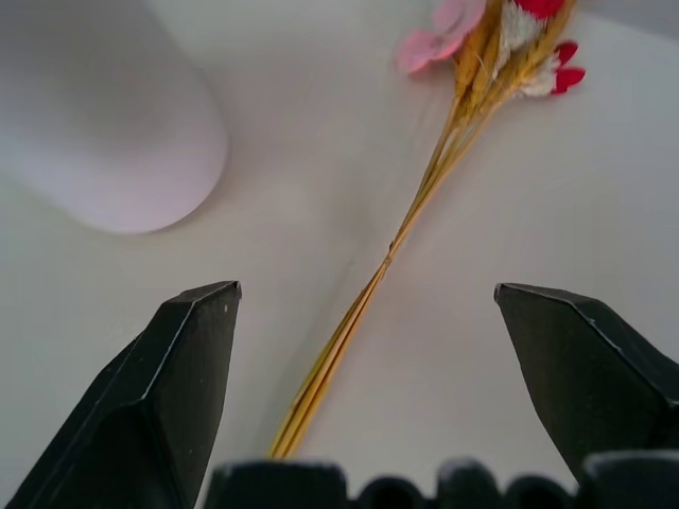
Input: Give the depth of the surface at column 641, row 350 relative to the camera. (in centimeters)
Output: It's about 6cm away.
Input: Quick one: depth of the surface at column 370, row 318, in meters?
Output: It's about 0.18m away.
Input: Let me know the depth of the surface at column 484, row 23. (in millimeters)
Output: Estimated at 192mm.
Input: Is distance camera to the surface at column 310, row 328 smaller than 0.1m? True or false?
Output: false
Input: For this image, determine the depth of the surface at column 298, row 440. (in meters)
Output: About 0.16m from the camera.
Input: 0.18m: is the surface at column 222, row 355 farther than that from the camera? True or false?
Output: false
